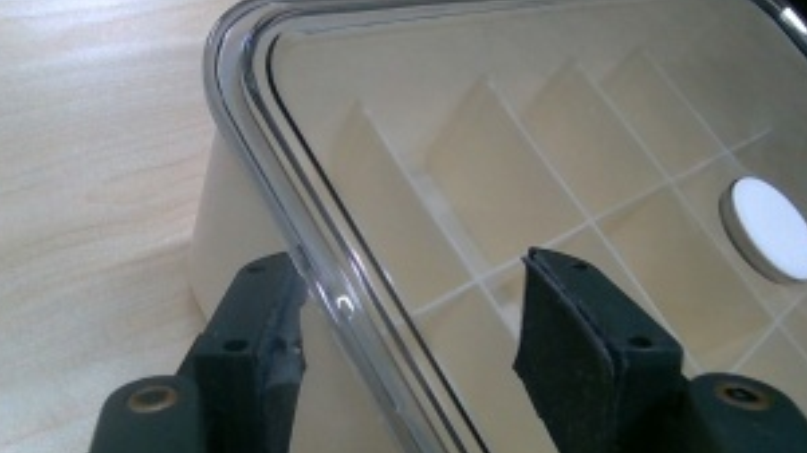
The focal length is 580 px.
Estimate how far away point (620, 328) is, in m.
0.076
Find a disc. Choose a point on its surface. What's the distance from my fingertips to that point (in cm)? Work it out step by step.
Where the fingertips would meet: pixel (406, 298), depth ≈ 11.4 cm
Disc: pixel (770, 223), depth ≈ 21.9 cm
Forward = object depth − fingertip depth = 21.9 − 11.4 = 10.5 cm
Right of the fingertips ≈ 14.8 cm
Down from the fingertips ≈ -2.1 cm
Total distance = √(forward² + right² + down²) = √(10.5² + 14.8² + (-2.1)²) = 18.3 cm
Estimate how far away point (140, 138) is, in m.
0.195
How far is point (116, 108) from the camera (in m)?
0.196
